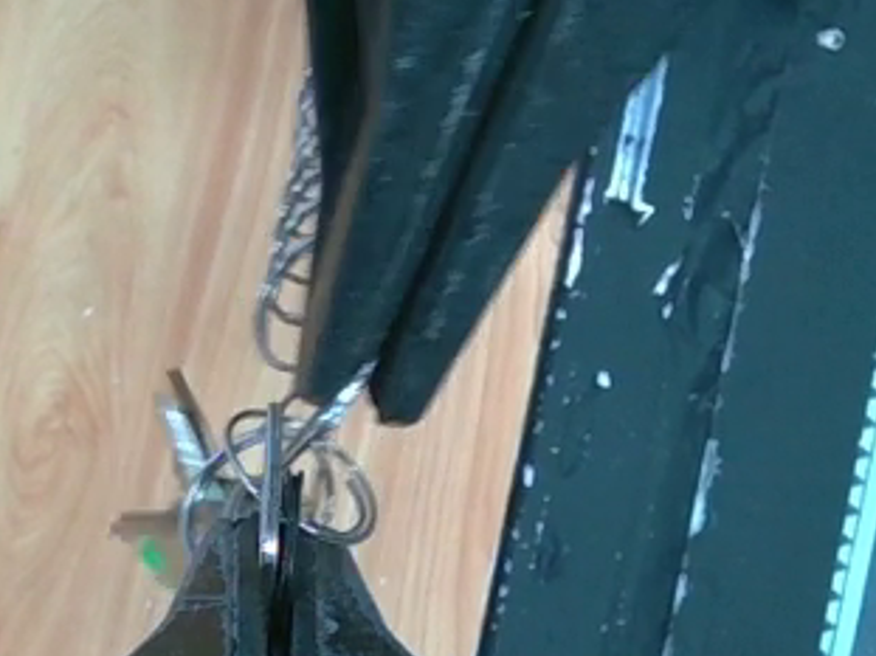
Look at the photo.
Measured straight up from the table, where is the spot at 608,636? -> Approximately 0 mm
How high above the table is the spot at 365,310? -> Approximately 296 mm
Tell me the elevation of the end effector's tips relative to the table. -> Approximately 286 mm
